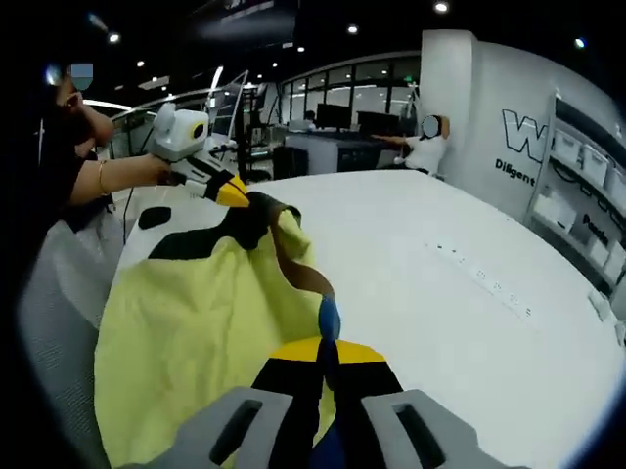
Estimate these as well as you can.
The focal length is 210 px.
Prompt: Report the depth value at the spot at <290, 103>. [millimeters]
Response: About 5144 mm from the camera.

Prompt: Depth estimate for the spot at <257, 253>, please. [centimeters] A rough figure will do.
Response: Maybe 29 cm.

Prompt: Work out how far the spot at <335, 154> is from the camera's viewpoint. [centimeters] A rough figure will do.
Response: Its depth is about 198 cm.

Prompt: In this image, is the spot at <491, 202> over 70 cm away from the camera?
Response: yes

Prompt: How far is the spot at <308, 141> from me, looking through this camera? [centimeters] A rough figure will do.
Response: Estimated at 225 cm.

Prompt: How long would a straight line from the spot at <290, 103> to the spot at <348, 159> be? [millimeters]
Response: I get 4755 mm.

